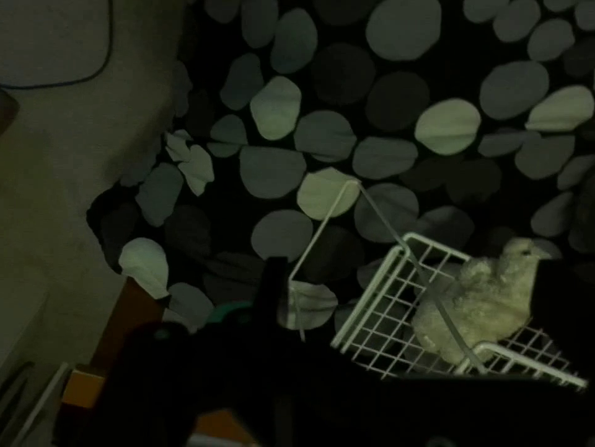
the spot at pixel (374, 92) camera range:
0.578 meters.
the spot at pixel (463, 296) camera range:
0.501 meters.
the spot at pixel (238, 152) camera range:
0.655 meters.
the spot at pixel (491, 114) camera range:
0.594 meters.
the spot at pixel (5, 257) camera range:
1.563 meters.
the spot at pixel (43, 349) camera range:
1.801 meters.
